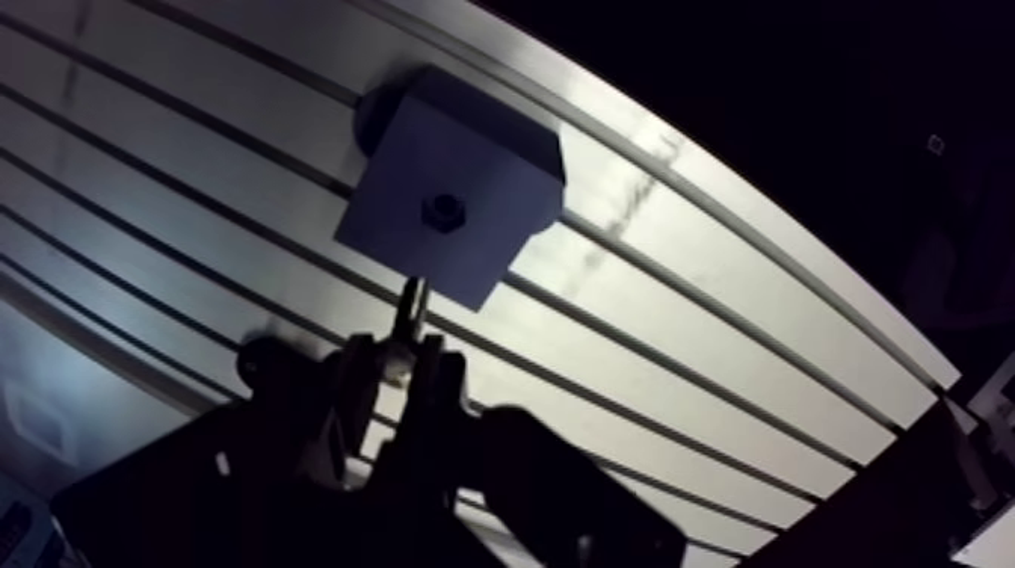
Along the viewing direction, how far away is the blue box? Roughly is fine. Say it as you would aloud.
Twenty-three centimetres.

